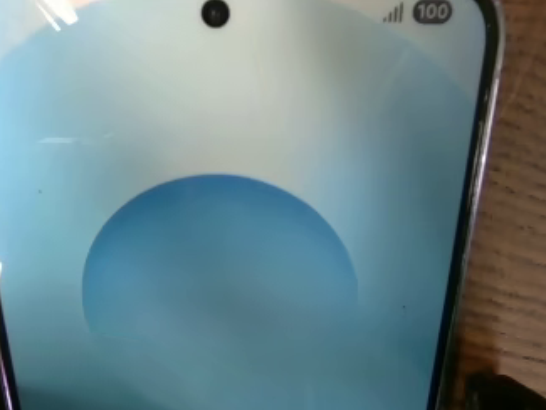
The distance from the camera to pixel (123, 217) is 7.4 centimeters.
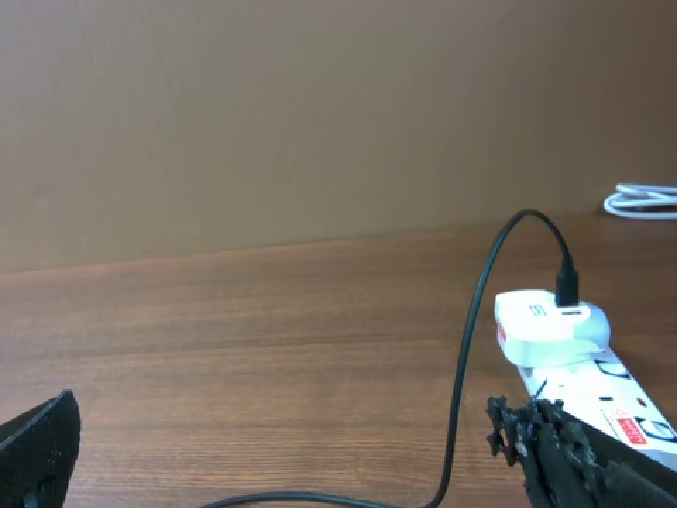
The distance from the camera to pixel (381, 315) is 45.7 centimeters.
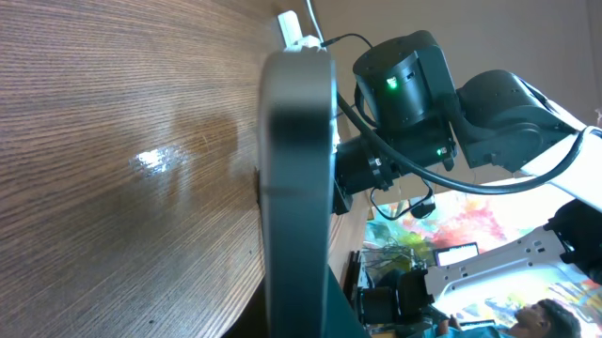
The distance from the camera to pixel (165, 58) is 25.7 centimeters.
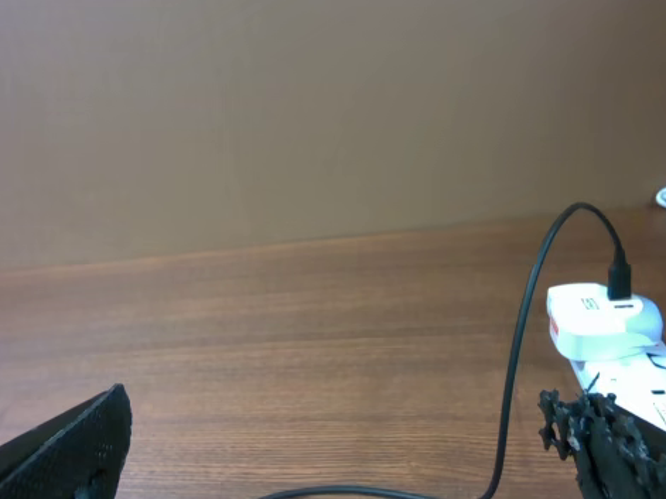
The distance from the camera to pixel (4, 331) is 56.5 centimeters.
